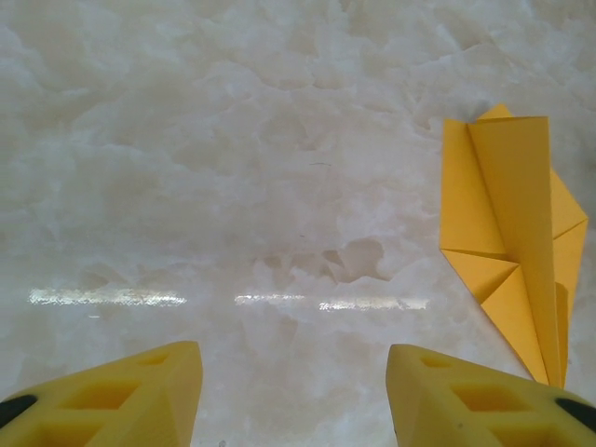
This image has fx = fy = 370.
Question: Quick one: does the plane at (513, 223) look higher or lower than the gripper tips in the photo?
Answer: Higher

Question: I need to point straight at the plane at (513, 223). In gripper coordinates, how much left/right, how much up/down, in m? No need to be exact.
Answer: Right by 0.14 meters, down by 0.03 meters

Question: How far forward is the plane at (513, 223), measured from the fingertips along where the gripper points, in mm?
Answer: 149 millimeters

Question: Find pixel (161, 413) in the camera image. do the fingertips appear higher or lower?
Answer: Higher

